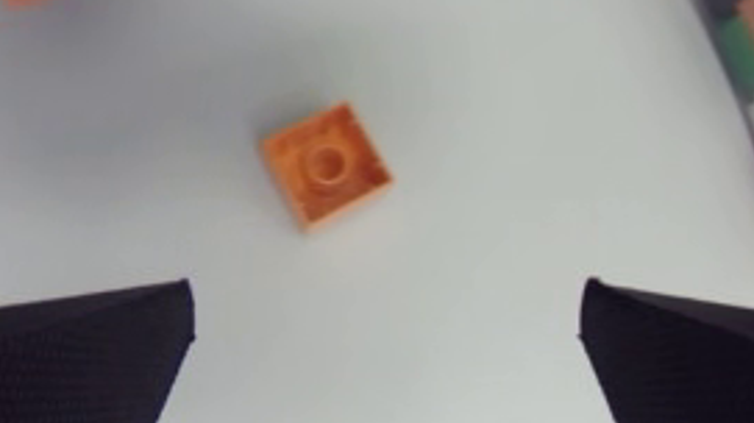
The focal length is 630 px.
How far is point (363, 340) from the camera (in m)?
0.202
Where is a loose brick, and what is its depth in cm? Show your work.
Pixel: (329, 165)
Edges: (300, 121), (347, 206)
Size in pixels = sqrt((347 - 300)**2 + (206 - 121)**2) = 97 px
Physical size ~ 3.2 cm
Depth = focal length * physical size / size in pixels = 630 * 3.2 / 97 = 20.8 cm
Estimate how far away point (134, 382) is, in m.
0.082
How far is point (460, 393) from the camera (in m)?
0.202
